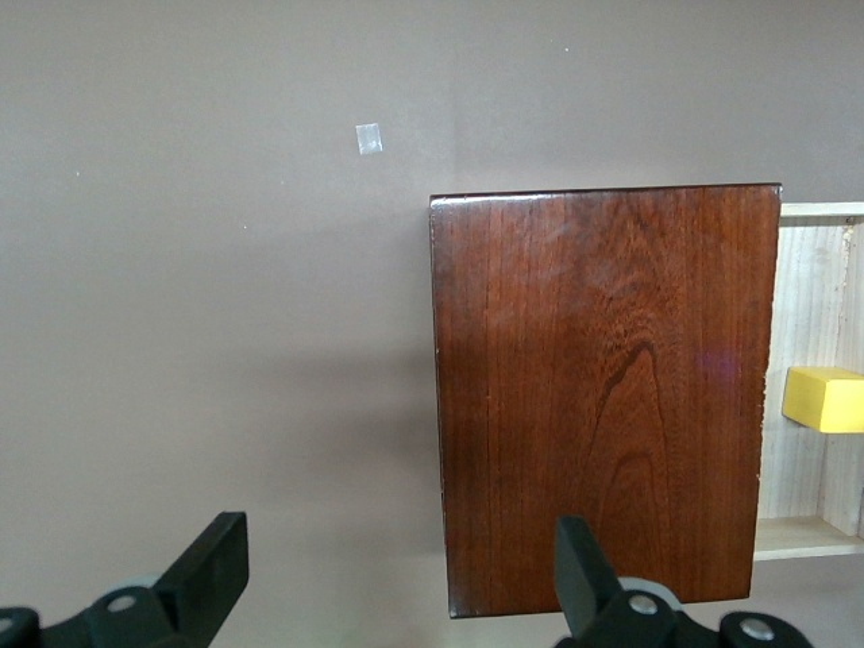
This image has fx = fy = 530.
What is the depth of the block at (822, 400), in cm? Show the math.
Real span: about 6.0 cm
Edges: (822, 367), (822, 431)
Span in the image = 431 - 367 = 64 px
Distance = focal length * real span / span in the image = 530 * 6.0 / 64 = 49.7 cm
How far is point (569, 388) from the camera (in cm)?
39.8
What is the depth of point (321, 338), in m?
0.59
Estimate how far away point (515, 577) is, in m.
0.43
